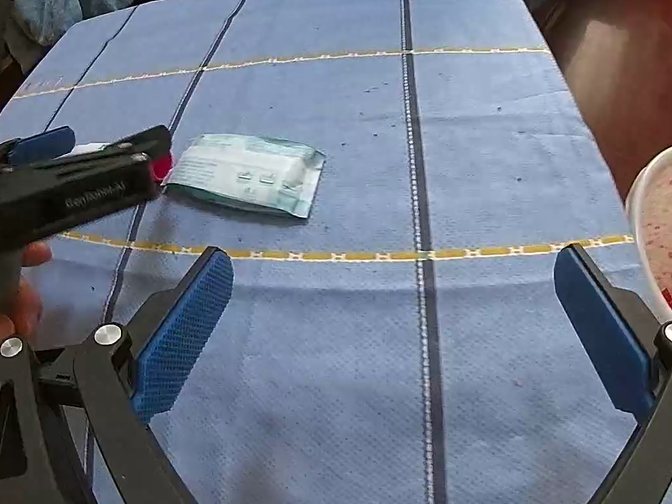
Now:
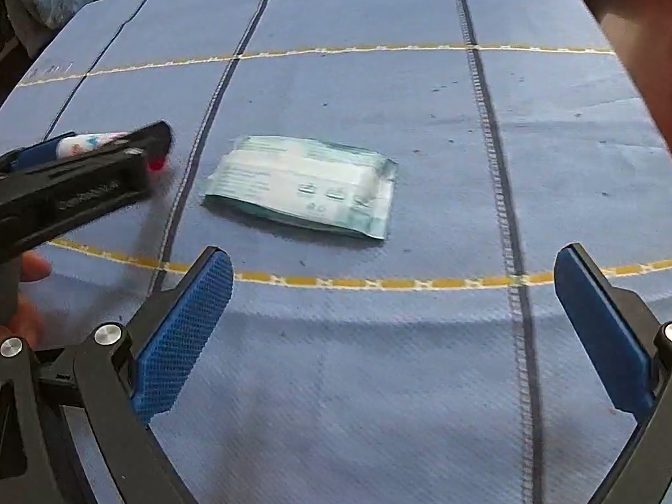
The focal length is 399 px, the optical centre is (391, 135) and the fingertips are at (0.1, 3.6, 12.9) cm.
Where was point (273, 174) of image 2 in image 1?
[219, 165]
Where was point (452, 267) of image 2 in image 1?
[365, 243]
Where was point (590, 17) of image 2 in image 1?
[529, 20]
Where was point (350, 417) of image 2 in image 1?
[269, 371]
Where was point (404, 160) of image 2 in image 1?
[334, 153]
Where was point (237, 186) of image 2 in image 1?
[190, 176]
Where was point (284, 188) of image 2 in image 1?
[226, 175]
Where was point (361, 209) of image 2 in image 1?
[288, 193]
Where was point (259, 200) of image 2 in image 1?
[206, 186]
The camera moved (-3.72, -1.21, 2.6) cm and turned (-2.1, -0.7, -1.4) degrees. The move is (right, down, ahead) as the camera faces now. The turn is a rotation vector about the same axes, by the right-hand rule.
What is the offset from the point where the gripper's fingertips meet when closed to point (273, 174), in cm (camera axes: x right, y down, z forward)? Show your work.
Same point in image 1: (219, 165)
Lens distortion: too large to triangulate
Depth ≈ 18.3 cm
Right of the camera ≈ -5.6 cm
Down from the camera ≈ 1.9 cm
From the fingertips = (right, down, depth) - fingertips = (-5.6, 1.9, 18.3) - (0.1, 3.6, 12.9) = (-5.7, -1.7, 5.4) cm
Is that point where the fingertips would close? no
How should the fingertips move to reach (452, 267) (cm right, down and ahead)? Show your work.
Same point in image 1: (365, 243)
Lens distortion: small
With the camera's turn undone = (365, 243) rotated by (2.1, 0.7, 1.4) degrees = (368, 227)
Parallax in x = 368 - 452 = -84 px
Pixels from centre = 368 - 391 = -23 px
Depth = (focal length × move right - pixels from centre × move ahead) / parallax = (399 × (-3.72) - (-23) × 2.6) / (-84) = (-1484.28 - (-59.8)) / (-84) = -1424.48 / (-84) = 17.0 cm
Right of the camera ≈ 2.7 cm
Down from the camera ≈ 5.9 cm
From the fingertips = (right, down, depth) - fingertips = (2.7, 5.9, 17.0) - (0.1, 3.6, 12.9) = (2.6, 2.3, 4.1) cm
Is that point where the fingertips would close? no
